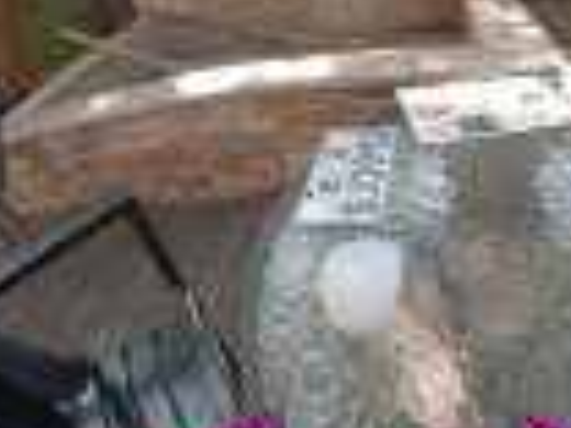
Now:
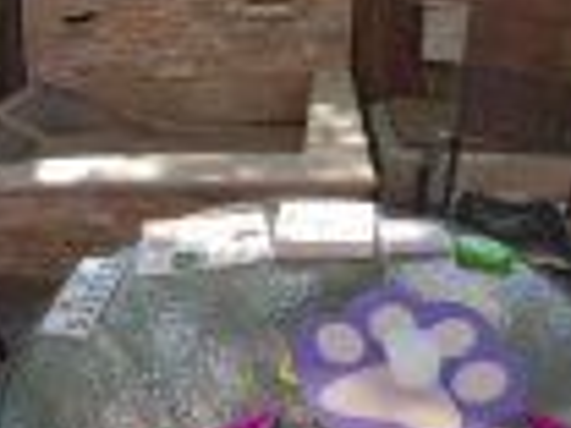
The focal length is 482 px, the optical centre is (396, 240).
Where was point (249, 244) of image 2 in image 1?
[544, 106]
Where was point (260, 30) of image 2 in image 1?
out of view
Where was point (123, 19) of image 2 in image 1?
out of view
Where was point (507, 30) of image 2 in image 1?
out of view
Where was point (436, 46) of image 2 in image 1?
out of view
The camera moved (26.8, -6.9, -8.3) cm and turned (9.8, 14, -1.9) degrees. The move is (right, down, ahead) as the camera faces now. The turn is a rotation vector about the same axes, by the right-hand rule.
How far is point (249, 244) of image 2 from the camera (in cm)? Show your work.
Match in image 1: (544, 106)
Lens distortion: too large to triangulate
Depth by eye ≈ 71.1 cm
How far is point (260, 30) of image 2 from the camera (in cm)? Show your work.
Match in image 1: out of view, so can't triangulate
Depth by eye ≈ 293.1 cm
